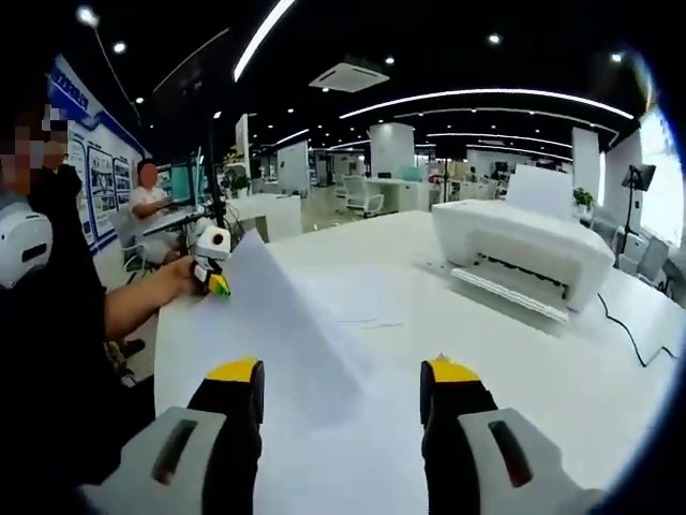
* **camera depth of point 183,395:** 20 cm
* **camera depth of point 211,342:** 30 cm
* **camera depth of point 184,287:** 41 cm
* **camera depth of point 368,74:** 241 cm
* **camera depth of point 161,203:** 136 cm
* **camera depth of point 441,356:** 26 cm
